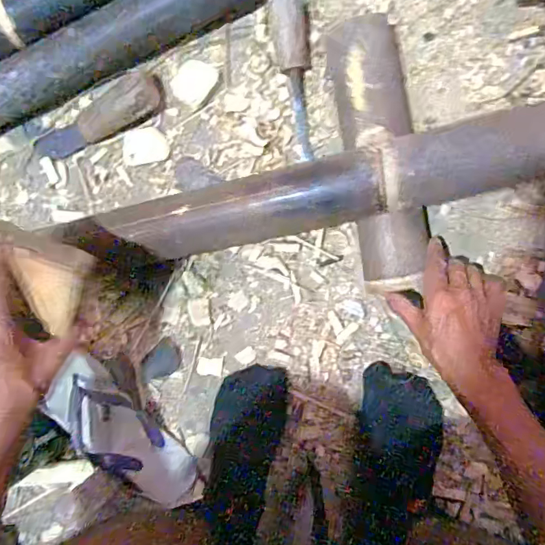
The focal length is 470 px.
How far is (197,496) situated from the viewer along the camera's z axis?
0.630 meters

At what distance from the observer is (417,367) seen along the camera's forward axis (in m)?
0.592

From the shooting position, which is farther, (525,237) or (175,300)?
(175,300)

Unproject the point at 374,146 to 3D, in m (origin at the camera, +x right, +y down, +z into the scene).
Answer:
(0.104, -0.129, 0.487)

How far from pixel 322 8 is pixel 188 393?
514 mm

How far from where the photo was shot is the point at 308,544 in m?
0.601

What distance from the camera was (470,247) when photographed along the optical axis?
571mm

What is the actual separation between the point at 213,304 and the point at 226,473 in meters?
0.226

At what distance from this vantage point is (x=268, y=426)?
630 mm

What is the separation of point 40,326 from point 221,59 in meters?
0.379

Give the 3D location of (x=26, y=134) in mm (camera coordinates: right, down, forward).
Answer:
(-321, -180, 626)

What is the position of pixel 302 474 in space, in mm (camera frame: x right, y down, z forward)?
(40, 263, 618)

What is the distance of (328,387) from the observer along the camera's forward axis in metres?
0.614

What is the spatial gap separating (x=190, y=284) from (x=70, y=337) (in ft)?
0.600

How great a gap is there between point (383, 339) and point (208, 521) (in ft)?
1.081

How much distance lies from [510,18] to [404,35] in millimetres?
119

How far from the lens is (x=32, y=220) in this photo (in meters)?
0.651

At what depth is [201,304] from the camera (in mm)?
622

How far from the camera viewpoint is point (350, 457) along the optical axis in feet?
2.004
